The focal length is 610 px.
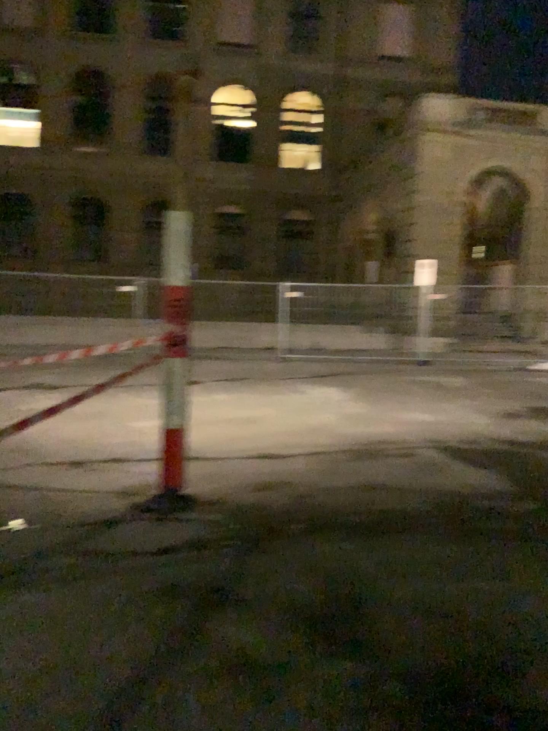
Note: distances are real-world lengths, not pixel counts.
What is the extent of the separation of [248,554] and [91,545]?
89cm

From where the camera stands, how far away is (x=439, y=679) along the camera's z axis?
2.24 metres

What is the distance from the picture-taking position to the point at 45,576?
3.02 metres

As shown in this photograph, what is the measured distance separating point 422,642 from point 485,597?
56cm

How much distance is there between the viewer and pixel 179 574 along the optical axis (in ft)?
10.1

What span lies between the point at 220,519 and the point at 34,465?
6.00 ft

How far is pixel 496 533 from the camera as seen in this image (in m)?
3.68

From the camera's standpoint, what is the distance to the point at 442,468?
4961 millimetres

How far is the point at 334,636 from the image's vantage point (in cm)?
251

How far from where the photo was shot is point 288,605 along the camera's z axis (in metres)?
2.77

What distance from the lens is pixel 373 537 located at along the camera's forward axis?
3607 millimetres

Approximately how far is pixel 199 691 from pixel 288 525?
1686mm

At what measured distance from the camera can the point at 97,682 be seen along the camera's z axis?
2.19 meters

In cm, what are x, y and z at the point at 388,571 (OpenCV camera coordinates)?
(59, 110, 313)

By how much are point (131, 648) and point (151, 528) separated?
130cm

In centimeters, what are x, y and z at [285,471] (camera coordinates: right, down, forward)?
(10, 93, 496)

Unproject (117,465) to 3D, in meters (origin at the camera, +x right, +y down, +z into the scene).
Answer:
(-1.27, 0.88, 4.97)
